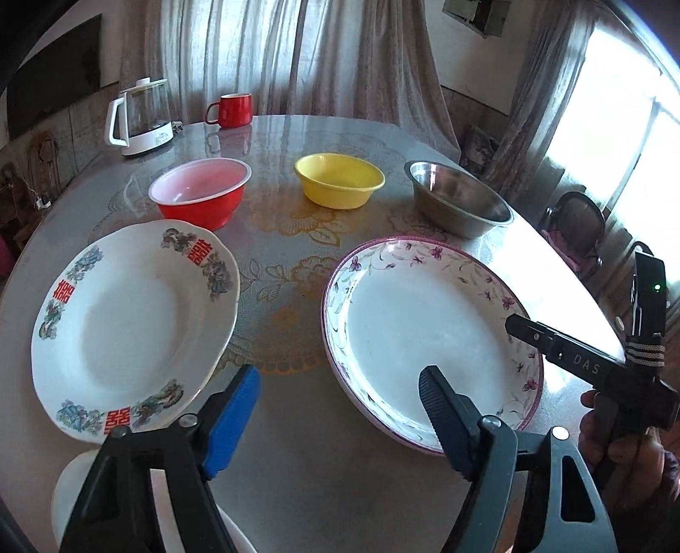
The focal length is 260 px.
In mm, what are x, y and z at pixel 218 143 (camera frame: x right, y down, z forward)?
(-243, -313, 424)

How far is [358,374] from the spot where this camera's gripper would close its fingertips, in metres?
0.040

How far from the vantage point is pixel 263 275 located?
0.717 feet

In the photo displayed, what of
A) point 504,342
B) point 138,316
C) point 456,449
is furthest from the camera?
point 504,342

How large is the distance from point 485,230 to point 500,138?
2.514m

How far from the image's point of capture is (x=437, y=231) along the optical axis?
311mm

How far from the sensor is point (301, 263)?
235 mm

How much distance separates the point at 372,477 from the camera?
0.130m

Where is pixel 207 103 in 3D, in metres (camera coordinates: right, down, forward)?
(-0.805, -1.192, 1.125)

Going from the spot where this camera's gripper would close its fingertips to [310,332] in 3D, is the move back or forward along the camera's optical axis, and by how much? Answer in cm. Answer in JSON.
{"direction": "forward", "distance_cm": 6.0}

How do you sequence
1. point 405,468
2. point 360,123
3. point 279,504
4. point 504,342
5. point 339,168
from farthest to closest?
point 360,123 → point 339,168 → point 504,342 → point 405,468 → point 279,504

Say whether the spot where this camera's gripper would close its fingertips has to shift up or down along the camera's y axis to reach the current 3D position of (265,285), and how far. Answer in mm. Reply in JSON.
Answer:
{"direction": "up", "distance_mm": 44}

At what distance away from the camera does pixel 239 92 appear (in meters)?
1.154

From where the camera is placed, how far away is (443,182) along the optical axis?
0.341 metres

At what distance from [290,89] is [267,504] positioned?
1855 millimetres

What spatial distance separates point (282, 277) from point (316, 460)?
0.484 ft

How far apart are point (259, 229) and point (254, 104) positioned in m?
1.614

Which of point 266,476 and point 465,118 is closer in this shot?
point 266,476

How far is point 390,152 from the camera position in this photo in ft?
1.633

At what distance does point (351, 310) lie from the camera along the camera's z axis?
0.644ft

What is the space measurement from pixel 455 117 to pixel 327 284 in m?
2.676

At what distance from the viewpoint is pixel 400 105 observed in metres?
1.324

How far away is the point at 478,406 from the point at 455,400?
11.1 centimetres

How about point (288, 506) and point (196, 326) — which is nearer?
point (288, 506)

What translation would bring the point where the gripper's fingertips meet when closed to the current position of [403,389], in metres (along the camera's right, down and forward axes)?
(0.045, 0.028, 0.034)

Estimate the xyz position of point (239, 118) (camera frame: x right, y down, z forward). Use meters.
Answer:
(-0.236, -0.428, 0.487)
